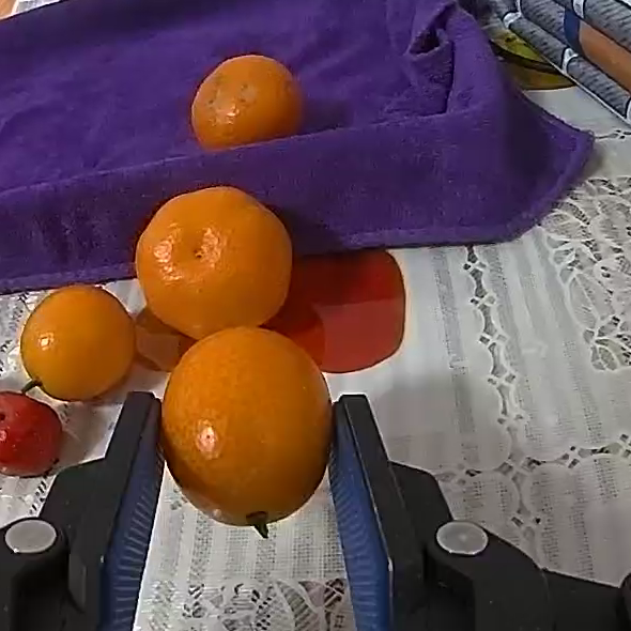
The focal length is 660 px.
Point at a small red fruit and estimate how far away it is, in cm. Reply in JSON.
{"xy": [16, 428], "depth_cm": 16.2}
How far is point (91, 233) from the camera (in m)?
0.211
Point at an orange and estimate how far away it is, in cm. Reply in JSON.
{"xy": [247, 399], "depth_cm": 10.6}
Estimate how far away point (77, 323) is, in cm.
17.4
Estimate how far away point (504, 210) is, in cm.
18.7
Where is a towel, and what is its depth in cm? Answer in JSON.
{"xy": [51, 124], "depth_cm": 31.9}
